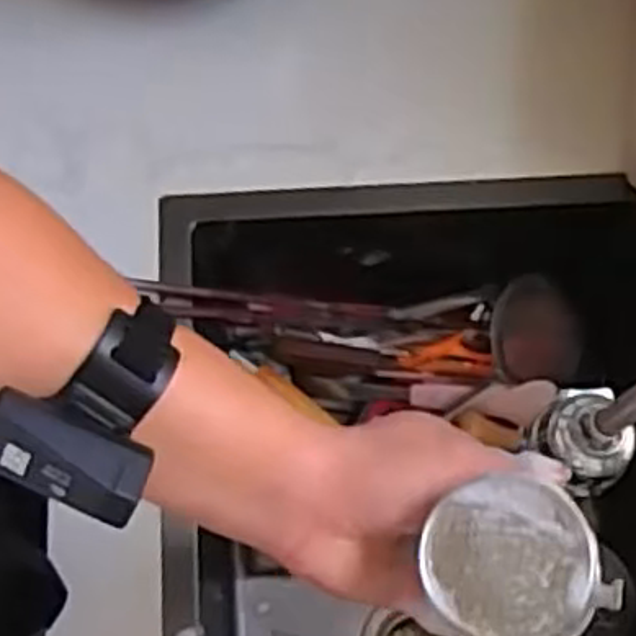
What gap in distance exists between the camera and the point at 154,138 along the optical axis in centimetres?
81.9

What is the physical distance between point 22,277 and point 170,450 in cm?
10.2

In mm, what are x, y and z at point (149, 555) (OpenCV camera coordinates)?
(-114, 160, 704)

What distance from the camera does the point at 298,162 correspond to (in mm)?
826

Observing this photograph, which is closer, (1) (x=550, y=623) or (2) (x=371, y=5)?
(1) (x=550, y=623)

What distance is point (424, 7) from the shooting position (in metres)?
0.875

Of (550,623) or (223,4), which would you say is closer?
(550,623)

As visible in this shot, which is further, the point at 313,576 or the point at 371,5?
the point at 371,5

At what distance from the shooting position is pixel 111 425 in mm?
446

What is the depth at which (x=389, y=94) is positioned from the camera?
2.771ft

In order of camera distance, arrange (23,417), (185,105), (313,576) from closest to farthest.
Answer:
(23,417) → (313,576) → (185,105)

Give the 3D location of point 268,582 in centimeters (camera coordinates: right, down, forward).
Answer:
(-4.3, 23.3, 92.1)

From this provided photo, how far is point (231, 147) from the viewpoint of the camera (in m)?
0.824

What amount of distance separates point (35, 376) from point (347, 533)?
16.5cm

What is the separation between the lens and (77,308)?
45.2 centimetres

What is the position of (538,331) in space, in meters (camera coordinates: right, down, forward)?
(0.189, 0.012, 0.917)

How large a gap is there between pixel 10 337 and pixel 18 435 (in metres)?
0.041

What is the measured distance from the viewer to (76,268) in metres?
0.460

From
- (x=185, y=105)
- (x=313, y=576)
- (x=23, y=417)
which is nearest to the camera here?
(x=23, y=417)

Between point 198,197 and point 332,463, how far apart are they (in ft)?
1.270

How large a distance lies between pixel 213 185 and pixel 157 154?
49mm

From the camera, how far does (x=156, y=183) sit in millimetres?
820

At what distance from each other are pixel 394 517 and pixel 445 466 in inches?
1.30
